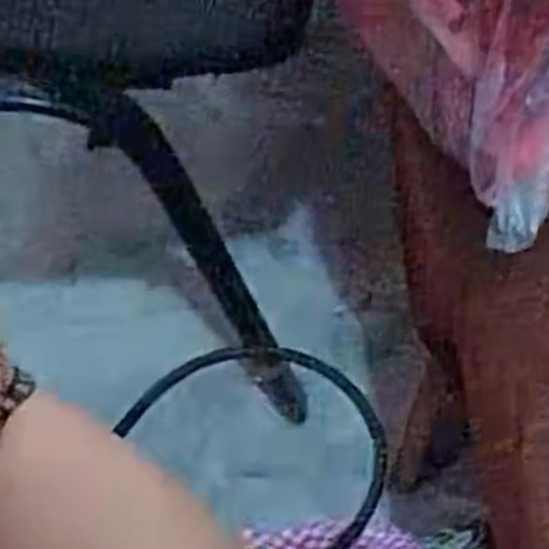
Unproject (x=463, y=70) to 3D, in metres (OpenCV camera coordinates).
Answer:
(0.074, -0.080, 0.388)

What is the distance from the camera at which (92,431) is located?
306 millimetres

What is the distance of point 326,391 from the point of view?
3.006ft

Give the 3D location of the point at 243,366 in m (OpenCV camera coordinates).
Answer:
(-0.026, 0.082, 0.933)

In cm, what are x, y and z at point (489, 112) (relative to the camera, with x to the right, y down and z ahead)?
(7.9, -6.0, 36.4)

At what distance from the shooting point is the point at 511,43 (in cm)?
36.2

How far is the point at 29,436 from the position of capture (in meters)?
0.304

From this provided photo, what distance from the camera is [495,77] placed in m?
0.364

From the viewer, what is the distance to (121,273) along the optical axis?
102.3cm

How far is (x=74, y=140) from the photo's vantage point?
39.98 inches

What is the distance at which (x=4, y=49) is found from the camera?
0.790 m

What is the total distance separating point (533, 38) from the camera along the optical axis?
0.356 metres
